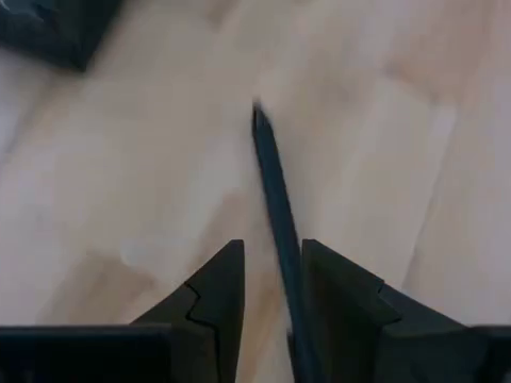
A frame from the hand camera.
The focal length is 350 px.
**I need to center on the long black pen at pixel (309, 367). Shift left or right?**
right

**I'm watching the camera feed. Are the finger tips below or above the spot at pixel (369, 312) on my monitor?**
above

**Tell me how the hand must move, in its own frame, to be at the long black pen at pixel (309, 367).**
right 1.6 cm, down 5.3 cm, forward 0.6 cm

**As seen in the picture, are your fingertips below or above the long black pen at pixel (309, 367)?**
above

